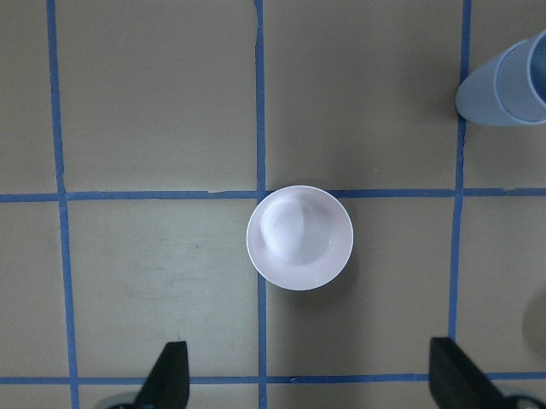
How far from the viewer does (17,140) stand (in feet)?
1.526

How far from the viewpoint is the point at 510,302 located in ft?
1.623

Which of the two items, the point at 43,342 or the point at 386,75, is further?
the point at 43,342

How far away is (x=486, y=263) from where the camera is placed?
0.489 meters

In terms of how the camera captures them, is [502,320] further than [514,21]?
Yes

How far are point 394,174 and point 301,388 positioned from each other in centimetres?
29.3

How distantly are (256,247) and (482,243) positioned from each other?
0.278m

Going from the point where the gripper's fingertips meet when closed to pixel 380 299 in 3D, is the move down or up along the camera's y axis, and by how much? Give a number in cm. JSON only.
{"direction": "down", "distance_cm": 5.9}

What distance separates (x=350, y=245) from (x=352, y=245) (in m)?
0.045

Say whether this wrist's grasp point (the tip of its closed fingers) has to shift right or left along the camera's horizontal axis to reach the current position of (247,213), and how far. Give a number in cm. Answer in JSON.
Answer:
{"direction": "left", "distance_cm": 4.6}

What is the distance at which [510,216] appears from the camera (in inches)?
19.01

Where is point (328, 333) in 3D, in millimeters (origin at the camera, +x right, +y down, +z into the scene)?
(66, 160, 496)

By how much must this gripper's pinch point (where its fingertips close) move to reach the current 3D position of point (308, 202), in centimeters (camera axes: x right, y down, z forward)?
(2.7, -6.2, 31.0)

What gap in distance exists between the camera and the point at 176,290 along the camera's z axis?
48.8 centimetres

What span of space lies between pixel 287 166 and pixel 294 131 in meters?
0.042

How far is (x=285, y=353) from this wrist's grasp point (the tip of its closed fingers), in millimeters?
361

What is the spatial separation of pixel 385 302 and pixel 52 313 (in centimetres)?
41.3

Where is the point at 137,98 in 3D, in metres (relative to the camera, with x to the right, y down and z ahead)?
(-0.160, -0.126, 0.461)

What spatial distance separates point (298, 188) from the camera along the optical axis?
0.447 meters

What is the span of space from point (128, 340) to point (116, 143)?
24.4 cm

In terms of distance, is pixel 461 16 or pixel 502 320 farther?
pixel 502 320

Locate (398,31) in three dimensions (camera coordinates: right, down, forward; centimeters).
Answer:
(14.3, -20.2, 45.7)

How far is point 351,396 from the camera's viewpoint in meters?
0.505

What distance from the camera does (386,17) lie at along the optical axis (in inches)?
17.90

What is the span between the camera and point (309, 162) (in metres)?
0.472
